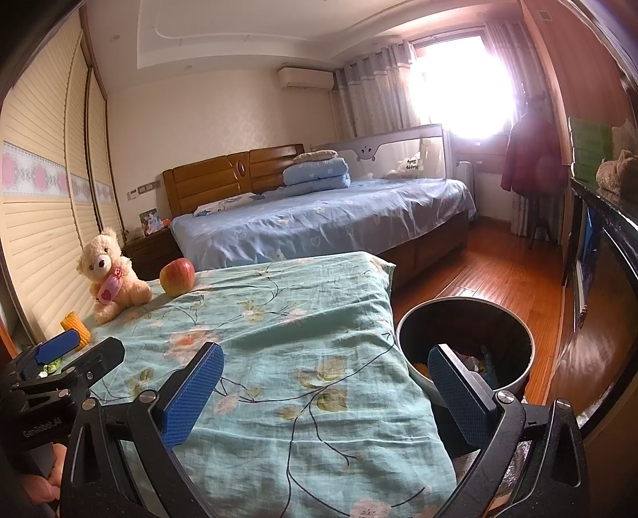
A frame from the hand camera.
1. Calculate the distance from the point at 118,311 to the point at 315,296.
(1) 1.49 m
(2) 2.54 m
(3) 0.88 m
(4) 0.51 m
4
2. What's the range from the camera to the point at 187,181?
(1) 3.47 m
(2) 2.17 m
2
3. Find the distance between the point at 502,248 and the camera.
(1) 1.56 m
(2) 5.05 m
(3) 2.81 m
1
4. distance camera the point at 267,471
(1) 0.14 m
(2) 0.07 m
1
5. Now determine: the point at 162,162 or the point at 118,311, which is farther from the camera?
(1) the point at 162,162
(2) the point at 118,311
1
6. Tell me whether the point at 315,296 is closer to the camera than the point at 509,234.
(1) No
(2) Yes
2
